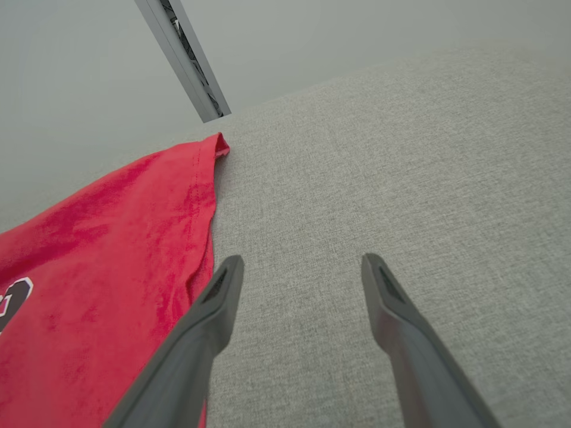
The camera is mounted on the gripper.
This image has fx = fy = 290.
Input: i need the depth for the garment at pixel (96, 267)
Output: 18.5 centimetres
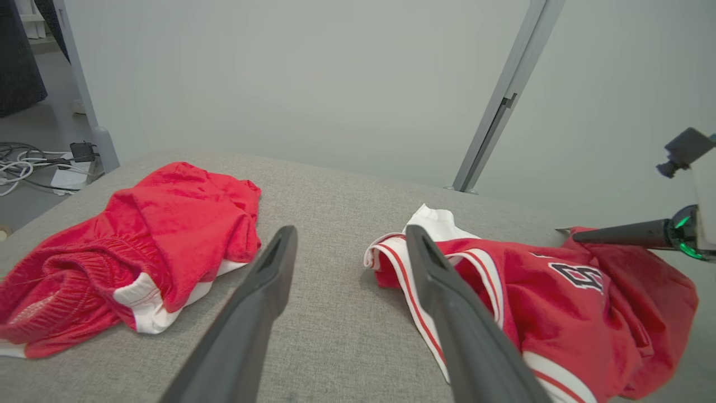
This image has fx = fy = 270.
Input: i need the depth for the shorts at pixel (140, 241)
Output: 21.4 centimetres
